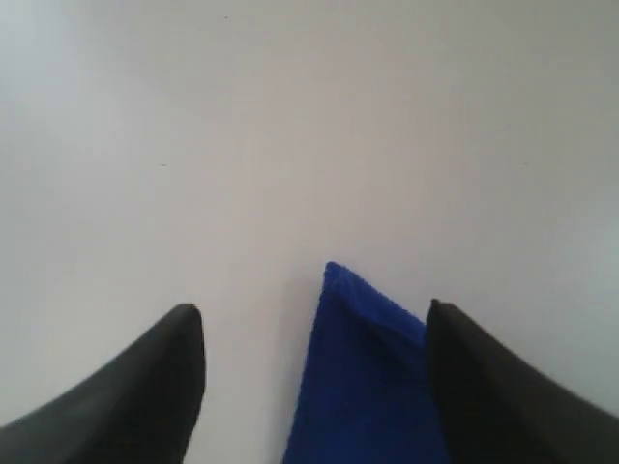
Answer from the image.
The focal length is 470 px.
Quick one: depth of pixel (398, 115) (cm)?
It's 25.3 cm away.
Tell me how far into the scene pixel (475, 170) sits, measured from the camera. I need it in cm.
Somewhere near 24.6 cm.
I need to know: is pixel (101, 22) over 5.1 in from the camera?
yes
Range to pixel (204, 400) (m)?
About 0.187 m.
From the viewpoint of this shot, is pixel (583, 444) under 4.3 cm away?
no
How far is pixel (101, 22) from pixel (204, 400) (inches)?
Roughly 7.6 in.
